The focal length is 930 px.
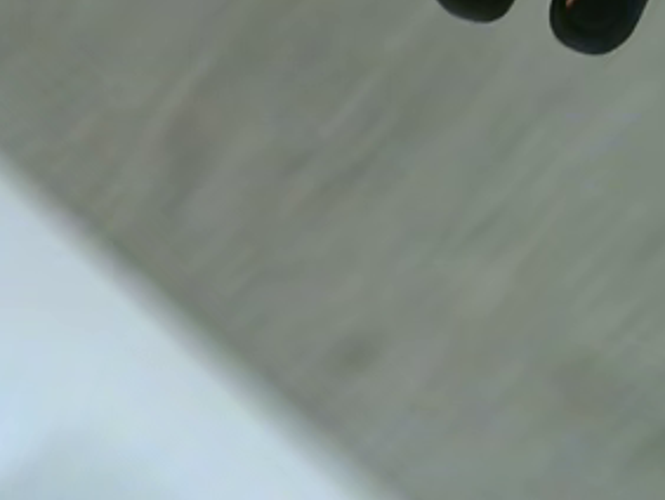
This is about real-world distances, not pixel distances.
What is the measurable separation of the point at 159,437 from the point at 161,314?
5.57 inches

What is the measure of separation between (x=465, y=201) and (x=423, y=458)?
178mm

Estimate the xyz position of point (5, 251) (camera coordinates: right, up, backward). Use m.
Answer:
(-0.210, -0.001, -0.587)

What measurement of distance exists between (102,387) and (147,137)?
201 mm

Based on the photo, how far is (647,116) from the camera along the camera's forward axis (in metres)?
0.58

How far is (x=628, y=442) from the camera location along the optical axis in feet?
2.03

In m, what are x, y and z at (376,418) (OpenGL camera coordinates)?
(0.028, -0.114, -0.657)

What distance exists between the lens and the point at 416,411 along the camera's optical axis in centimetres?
64.9

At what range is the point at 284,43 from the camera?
0.62m

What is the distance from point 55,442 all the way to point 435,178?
0.957 feet

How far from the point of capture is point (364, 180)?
2.065 feet

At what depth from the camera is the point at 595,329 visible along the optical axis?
0.61 m

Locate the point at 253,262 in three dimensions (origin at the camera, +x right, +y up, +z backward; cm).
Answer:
(-5.6, -0.8, -65.8)

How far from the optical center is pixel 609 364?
613 millimetres

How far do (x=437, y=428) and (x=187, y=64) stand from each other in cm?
30.2

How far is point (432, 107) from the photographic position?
0.61 meters

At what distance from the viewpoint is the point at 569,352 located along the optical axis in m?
0.62

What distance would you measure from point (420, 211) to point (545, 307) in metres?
0.10
